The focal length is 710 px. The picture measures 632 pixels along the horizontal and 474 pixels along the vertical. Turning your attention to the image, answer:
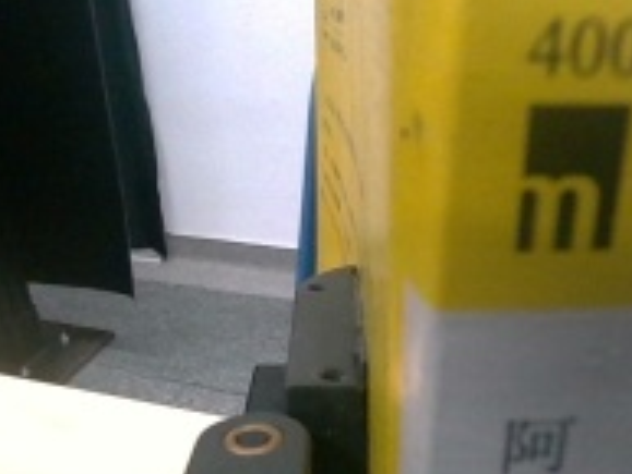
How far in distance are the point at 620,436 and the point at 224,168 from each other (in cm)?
193.5

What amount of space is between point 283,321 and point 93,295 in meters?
0.552

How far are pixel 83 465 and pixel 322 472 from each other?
409 millimetres

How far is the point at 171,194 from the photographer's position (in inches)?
80.42

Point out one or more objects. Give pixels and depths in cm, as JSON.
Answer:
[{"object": "yellow book", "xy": [551, 220], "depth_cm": 3.9}]

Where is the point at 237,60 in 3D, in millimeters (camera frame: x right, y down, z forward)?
(-191, -436, 1812)

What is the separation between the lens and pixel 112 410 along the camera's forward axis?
19.33 inches

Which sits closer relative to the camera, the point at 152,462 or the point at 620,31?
the point at 620,31

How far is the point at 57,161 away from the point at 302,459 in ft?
5.091

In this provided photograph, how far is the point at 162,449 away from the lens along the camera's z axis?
1.491 ft

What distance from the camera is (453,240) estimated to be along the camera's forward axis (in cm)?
3.9

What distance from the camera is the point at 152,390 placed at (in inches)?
62.31

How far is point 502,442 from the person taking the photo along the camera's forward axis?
4.4 centimetres

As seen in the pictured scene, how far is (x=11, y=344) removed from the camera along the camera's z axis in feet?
5.471

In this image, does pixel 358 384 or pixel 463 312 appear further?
pixel 358 384

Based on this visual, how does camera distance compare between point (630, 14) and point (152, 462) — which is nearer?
point (630, 14)

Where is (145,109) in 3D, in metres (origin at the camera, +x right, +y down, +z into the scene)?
(-0.445, -0.334, 1.931)

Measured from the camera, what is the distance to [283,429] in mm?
74
